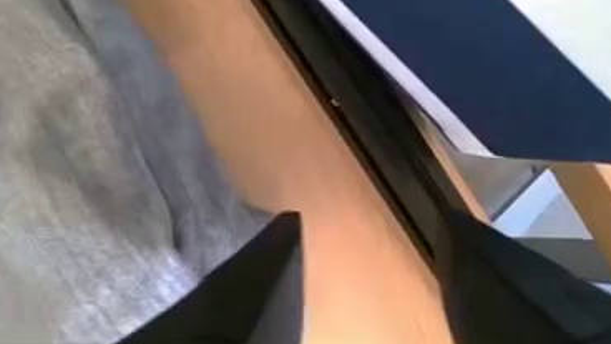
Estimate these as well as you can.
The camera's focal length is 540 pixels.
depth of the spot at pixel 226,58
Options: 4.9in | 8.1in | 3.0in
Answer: 8.1in
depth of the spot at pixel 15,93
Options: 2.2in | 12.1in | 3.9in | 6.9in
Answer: 6.9in
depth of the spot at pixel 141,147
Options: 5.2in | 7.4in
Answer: 7.4in
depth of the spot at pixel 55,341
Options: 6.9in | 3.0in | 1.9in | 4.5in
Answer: 6.9in
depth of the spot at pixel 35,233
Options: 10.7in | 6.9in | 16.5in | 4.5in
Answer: 6.9in
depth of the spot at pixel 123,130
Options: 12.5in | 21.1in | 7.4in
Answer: 7.4in
